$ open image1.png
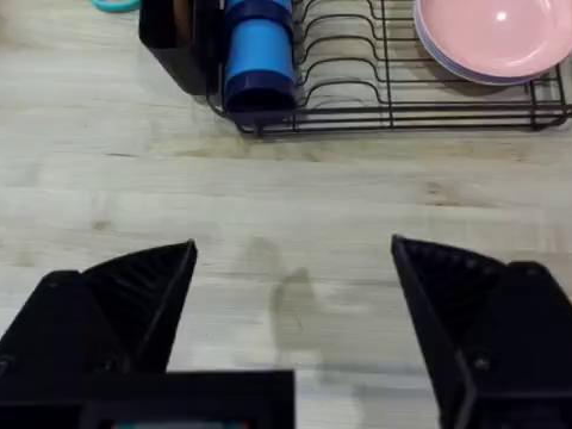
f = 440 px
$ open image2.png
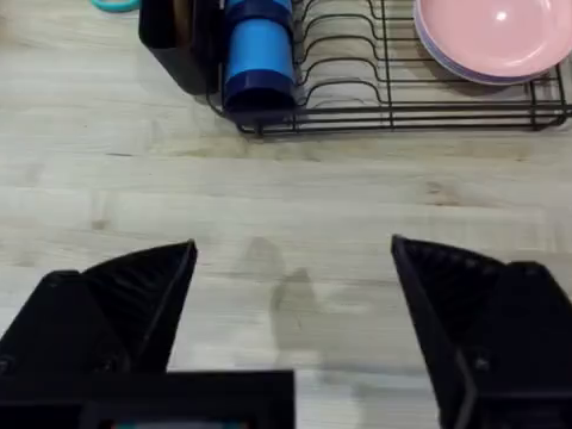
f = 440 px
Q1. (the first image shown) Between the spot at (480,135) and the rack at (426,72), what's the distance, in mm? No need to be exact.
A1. 98

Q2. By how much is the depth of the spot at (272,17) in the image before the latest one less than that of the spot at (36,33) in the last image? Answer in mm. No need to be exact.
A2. 108

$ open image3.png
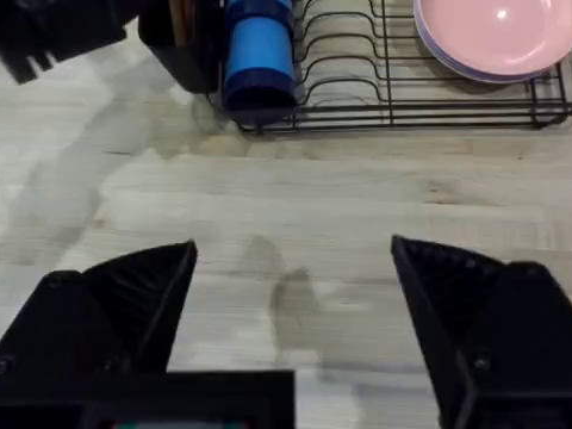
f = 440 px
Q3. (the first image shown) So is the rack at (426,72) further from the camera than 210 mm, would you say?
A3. yep

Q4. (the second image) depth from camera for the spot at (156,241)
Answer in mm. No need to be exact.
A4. 488

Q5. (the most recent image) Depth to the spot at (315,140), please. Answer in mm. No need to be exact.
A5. 502

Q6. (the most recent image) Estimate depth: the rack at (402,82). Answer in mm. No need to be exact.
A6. 510

